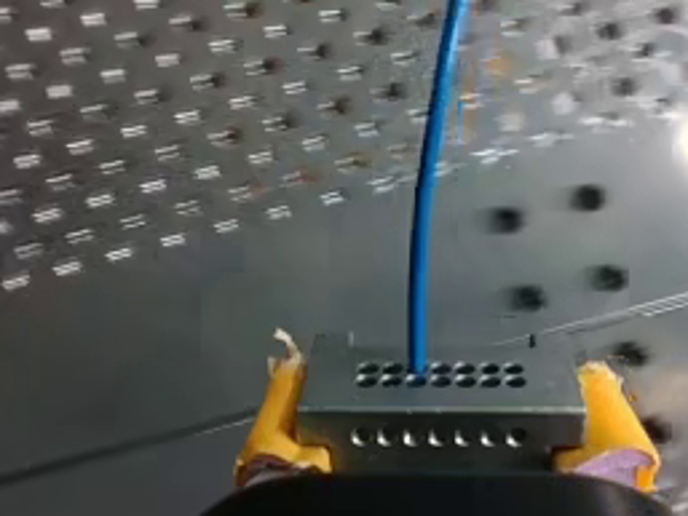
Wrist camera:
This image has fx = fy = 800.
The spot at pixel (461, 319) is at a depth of 0.29 m.
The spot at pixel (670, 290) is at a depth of 0.28 m.
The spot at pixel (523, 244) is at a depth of 0.29 m.
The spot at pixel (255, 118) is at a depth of 0.29 m.
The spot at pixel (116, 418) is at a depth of 0.31 m.
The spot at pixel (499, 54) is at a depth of 0.28 m.
